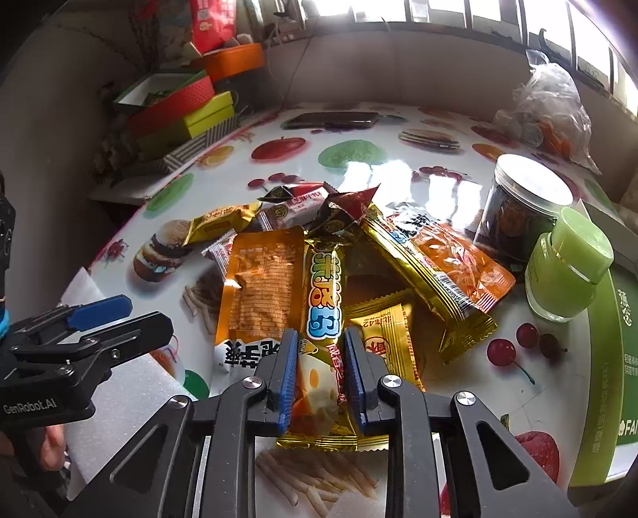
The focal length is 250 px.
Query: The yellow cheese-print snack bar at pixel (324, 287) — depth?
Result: approx. 13.2 centimeters
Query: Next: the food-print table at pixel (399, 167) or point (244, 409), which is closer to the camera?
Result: point (244, 409)
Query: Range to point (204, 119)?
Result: approx. 40.3 centimeters
